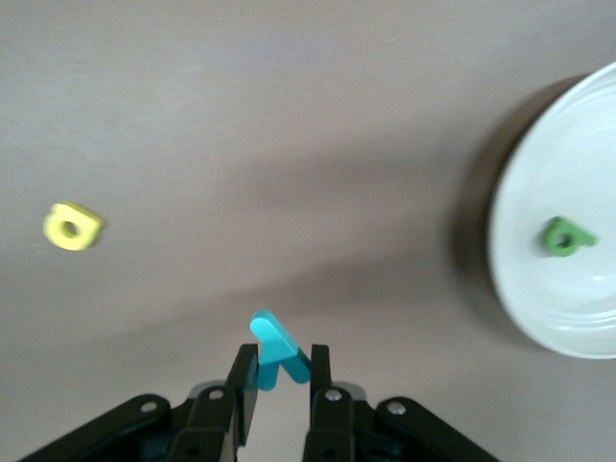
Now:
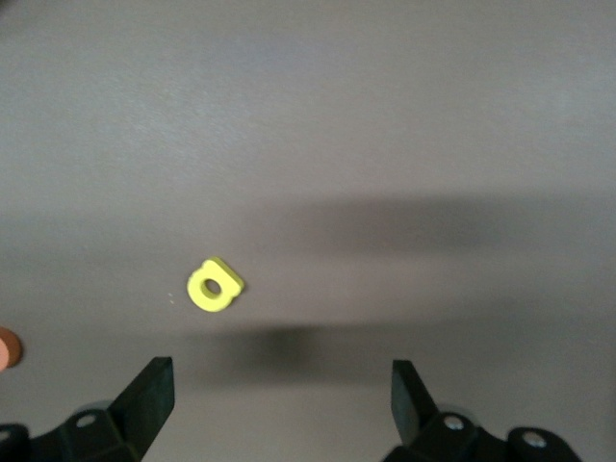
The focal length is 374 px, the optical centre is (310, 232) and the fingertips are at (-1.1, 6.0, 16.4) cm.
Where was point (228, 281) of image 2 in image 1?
[86, 223]
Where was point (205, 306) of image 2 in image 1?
[65, 245]
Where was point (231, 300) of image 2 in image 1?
[94, 237]
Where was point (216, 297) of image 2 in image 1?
[75, 238]
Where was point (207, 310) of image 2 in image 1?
[67, 249]
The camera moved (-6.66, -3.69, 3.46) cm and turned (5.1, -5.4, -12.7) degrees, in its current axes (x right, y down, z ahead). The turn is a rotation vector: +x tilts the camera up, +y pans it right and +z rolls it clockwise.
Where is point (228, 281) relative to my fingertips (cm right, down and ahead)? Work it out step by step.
Same point in image 1: (86, 223)
Lens distortion: small
Corrected for the turn = (86, 223) rotated by (-5.1, 5.4, 12.7) degrees = (135, 213)
Shift in x = 135 - 228 = -93 px
Pixels from centre = 135 - 310 = -175 px
Depth = (focal length * move right - pixels from centre * move ahead) / shift = (374 * (-6.66) - (-175) * 3.46) / (-93) = (-2490.84 - (-605.5)) / (-93) = -1885.34 / (-93) = 20.3 cm
Right of the camera = (x - centre x) * depth / focal length = (228 - 310) * 20.3 / 374 = -4.5 cm
Down from the camera = (y - centre y) * depth / focal length = (281 - 232) * 20.3 / 374 = 2.7 cm
Offset = (right, down, depth) - fingertips = (-4.5, 2.7, 20.3) - (-1.1, 6.0, 16.4) = (-3.4, -3.3, 3.9) cm
Between the fingers? no
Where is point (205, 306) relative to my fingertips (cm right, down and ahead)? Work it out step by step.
Same point in image 1: (65, 245)
Lens distortion: small
Corrected for the turn = (65, 245) rotated by (-5.1, 5.4, 12.7) degrees = (112, 229)
Shift in x = 112 - 205 = -93 px
Pixels from centre = 112 - 310 = -198 px
Depth = (focal length * move right - pixels from centre * move ahead) / shift = (374 * (-6.66) - (-198) * 3.46) / (-93) = (-2490.84 - (-685.08)) / (-93) = -1805.76 / (-93) = 19.4 cm
Right of the camera = (x - centre x) * depth / focal length = (205 - 310) * 19.4 / 374 = -5.4 cm
Down from the camera = (y - centre y) * depth / focal length = (306 - 232) * 19.4 / 374 = 3.8 cm
Offset = (right, down, depth) - fingertips = (-5.4, 3.8, 19.4) - (-1.1, 6.0, 16.4) = (-4.3, -2.2, 3.0) cm
Between the fingers? no
